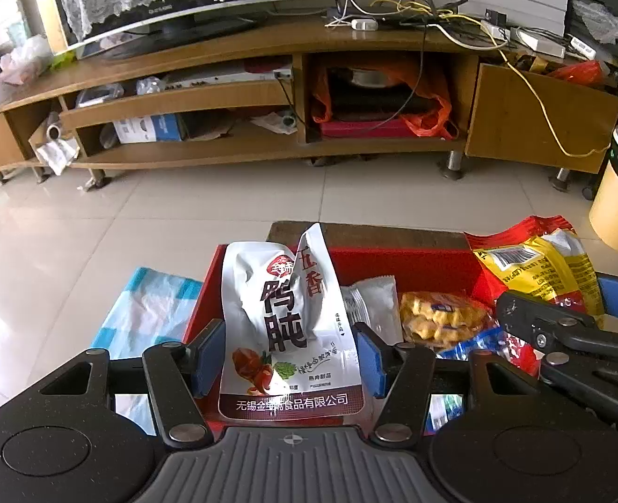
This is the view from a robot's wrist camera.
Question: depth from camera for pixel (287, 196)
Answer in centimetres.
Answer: 89.6 centimetres

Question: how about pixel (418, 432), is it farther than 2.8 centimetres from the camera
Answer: Yes

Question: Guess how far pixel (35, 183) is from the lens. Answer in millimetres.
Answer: 1109 millimetres

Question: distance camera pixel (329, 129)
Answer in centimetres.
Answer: 80.2 centimetres

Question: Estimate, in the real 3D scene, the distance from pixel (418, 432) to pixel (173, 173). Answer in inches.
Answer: 42.7 inches

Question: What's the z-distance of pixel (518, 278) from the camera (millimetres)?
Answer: 125 millimetres

